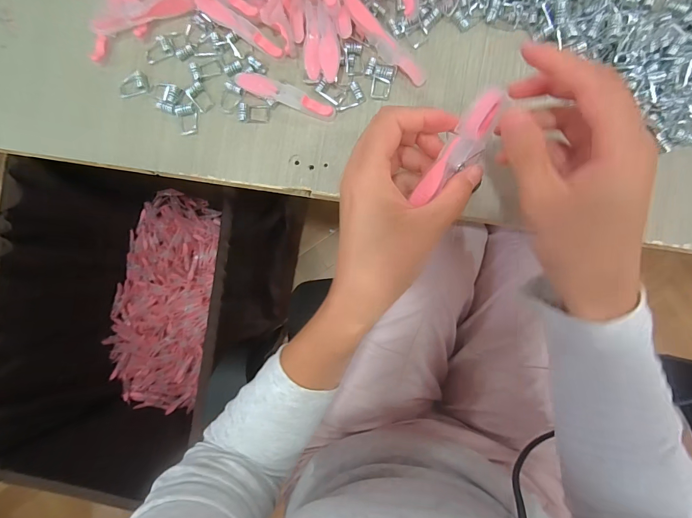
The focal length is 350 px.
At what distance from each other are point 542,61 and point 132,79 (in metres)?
0.288

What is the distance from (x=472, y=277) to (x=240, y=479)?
0.249 meters

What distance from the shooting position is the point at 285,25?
26.6cm

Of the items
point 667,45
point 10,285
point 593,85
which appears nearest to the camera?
point 593,85

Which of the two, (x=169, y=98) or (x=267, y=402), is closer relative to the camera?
(x=267, y=402)

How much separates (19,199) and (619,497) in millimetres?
953

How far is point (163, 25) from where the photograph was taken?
28.1 centimetres

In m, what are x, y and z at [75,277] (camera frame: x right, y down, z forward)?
(-0.647, 0.045, 0.843)

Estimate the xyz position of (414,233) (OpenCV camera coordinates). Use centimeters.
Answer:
(3.8, -1.4, 19.8)

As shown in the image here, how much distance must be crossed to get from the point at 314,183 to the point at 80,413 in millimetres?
975

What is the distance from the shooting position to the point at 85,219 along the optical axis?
2.778ft

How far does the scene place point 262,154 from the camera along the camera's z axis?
273 millimetres

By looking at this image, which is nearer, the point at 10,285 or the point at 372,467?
the point at 372,467

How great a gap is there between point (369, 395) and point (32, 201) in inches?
30.46

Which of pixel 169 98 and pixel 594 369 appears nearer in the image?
pixel 594 369

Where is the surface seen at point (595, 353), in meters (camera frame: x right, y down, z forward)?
(0.136, 0.052, 0.194)

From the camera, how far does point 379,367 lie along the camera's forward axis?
0.364 m

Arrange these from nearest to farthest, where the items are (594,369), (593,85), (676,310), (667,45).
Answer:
1. (593,85)
2. (594,369)
3. (667,45)
4. (676,310)

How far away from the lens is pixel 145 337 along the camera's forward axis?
961 mm

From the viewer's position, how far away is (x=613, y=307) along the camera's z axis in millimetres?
179

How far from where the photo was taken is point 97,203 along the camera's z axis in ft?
2.859

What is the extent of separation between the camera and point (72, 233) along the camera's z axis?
818 millimetres

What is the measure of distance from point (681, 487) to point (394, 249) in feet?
0.724
